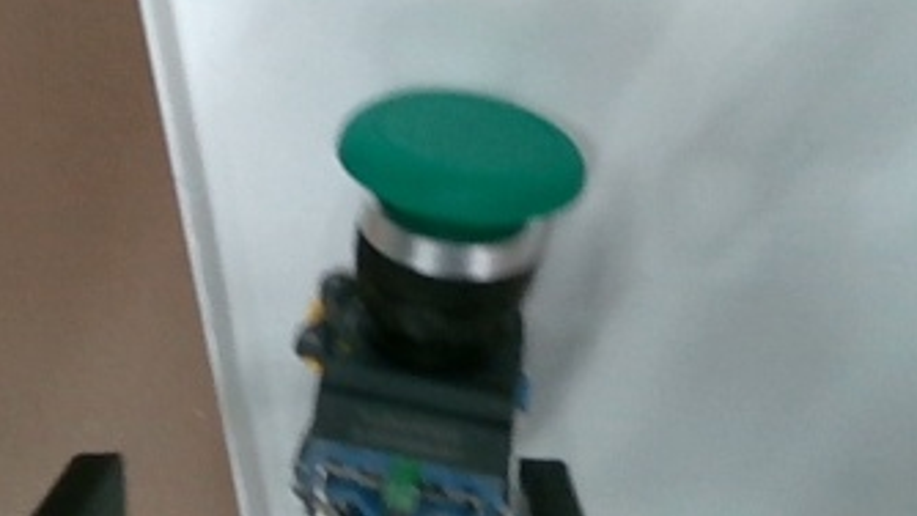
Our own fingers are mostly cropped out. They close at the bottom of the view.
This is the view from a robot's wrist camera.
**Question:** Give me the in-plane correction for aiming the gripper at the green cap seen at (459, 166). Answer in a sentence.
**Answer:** Shift 1.0 inches right and 1.8 inches up.

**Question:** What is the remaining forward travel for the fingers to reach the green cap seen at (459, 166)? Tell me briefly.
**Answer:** 2.4 inches ahead.

